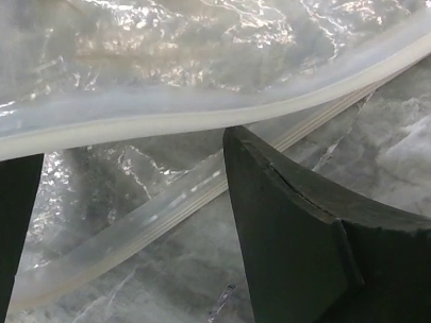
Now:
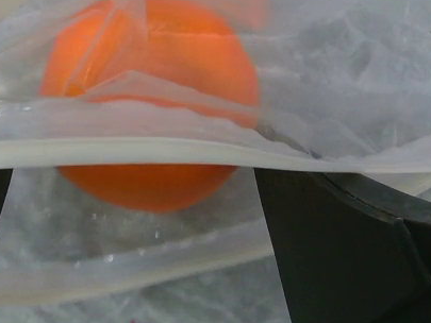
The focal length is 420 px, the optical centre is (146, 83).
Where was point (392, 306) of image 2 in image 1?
on the gripper
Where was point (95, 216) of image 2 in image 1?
hidden
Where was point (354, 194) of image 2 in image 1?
on the gripper
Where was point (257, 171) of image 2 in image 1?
on the gripper
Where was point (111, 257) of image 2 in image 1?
hidden
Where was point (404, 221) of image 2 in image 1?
on the gripper
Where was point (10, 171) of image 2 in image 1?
on the gripper
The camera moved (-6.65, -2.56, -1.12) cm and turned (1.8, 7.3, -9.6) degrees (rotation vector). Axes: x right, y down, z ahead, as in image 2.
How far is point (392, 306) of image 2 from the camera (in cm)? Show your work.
Same point in image 1: it moves with the camera, so can't triangulate
Depth by eye: about 6.6 cm
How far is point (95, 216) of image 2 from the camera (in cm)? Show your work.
Same point in image 1: hidden, so can't triangulate
Depth by eye: about 17.7 cm
